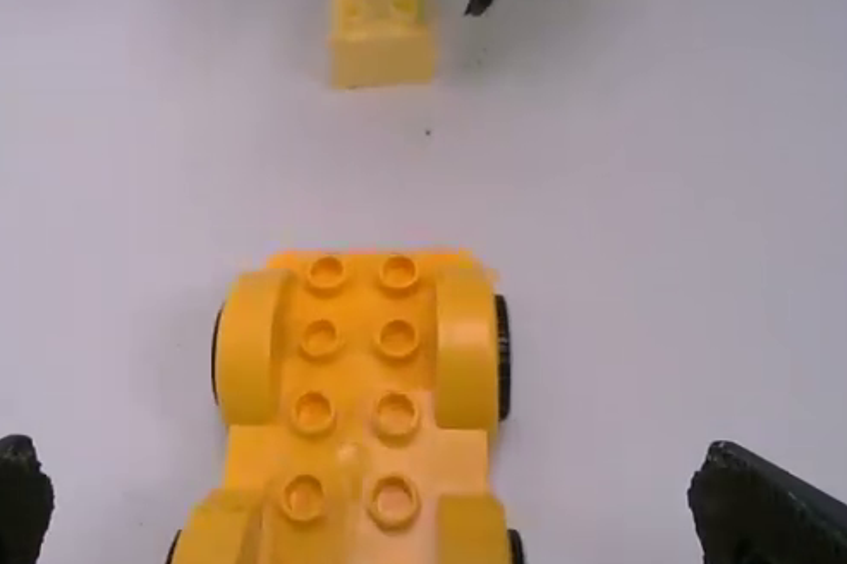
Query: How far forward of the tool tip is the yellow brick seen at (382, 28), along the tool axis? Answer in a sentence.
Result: For the fingertips to be even with the yellow brick seen at (382, 28), the arm must advance 142 mm.
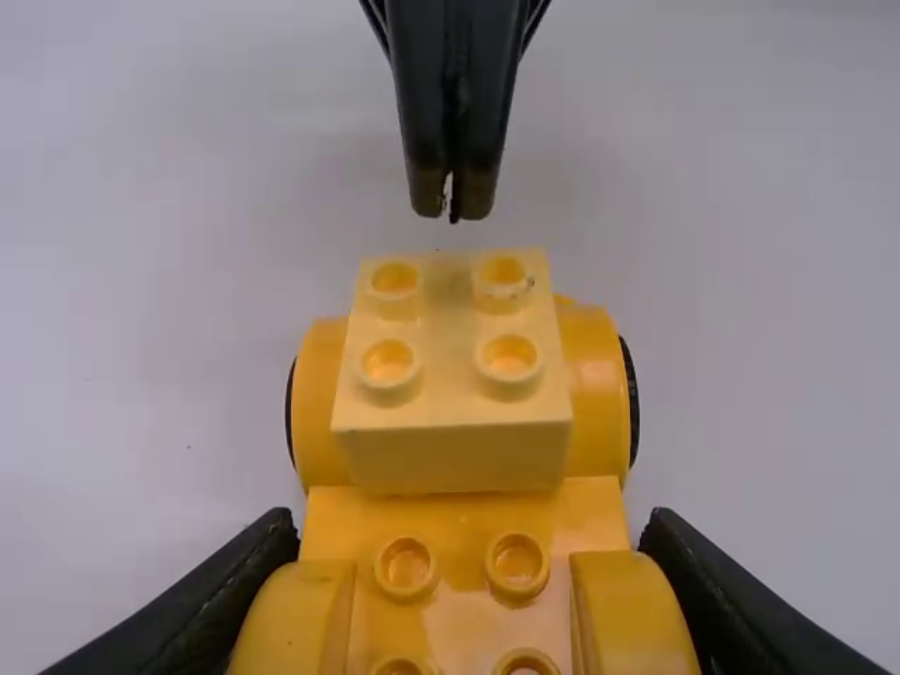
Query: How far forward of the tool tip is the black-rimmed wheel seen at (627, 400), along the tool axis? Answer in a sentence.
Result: For the fingertips to be even with the black-rimmed wheel seen at (627, 400), the arm must advance 5 mm.
